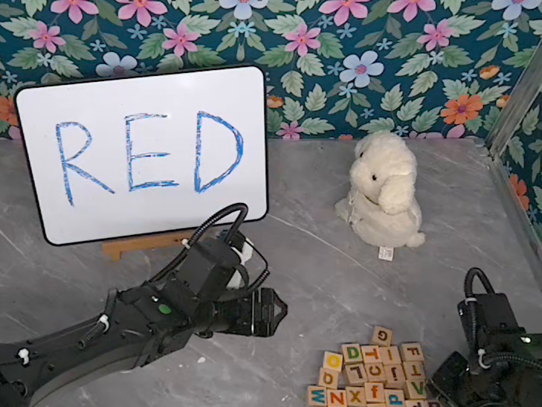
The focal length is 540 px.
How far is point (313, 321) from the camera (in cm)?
96.0
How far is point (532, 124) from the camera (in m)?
1.145
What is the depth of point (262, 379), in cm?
89.3
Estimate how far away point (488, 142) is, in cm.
125.6
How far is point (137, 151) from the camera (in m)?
0.940
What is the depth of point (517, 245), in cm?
106.8
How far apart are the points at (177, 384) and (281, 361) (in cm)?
17.7
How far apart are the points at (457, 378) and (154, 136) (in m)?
0.590
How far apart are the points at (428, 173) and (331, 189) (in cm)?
22.4
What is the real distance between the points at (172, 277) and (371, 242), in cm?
51.1
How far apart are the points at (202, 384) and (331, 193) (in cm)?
47.9
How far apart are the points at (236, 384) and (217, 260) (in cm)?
33.5
